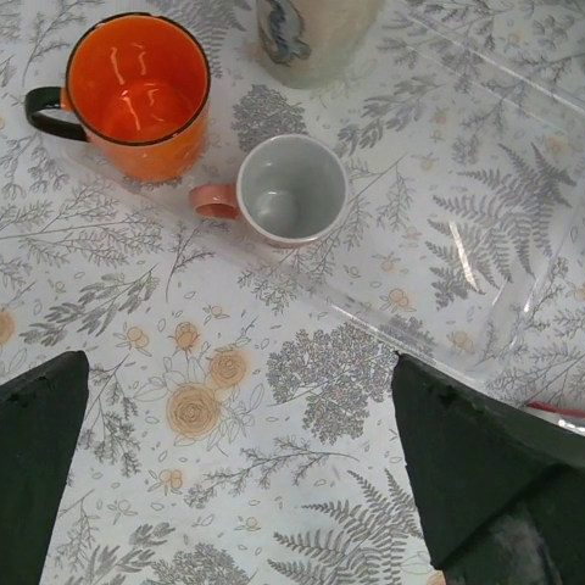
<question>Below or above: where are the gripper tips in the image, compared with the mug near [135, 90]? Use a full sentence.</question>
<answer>The gripper tips appear below the mug near [135, 90] in the image.</answer>
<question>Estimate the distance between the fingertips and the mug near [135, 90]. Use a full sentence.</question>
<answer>From the end effector fingertips to the mug near [135, 90] it is 12.3 in.</answer>
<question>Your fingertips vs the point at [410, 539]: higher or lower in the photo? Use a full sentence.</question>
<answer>The fingertips are higher in the photo.</answer>
